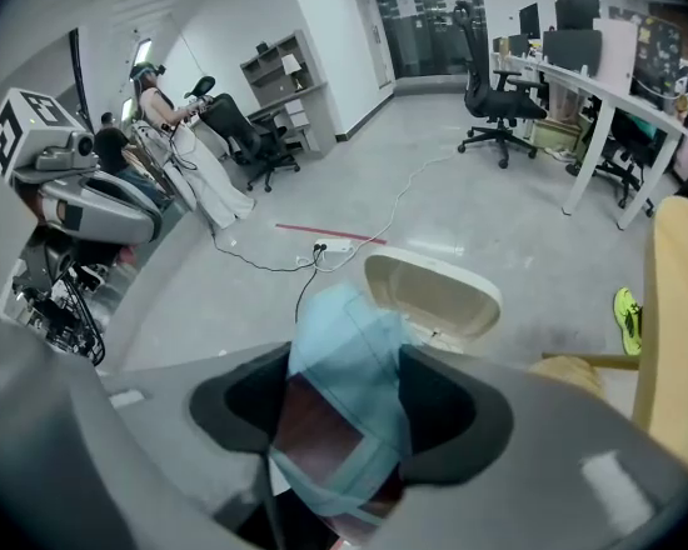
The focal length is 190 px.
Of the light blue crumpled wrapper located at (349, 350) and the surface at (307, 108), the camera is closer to the light blue crumpled wrapper located at (349, 350).
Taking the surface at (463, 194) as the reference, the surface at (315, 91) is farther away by 34.5 cm.
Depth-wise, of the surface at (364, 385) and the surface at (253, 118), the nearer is the surface at (364, 385).
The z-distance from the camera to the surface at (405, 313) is 35.6 cm.
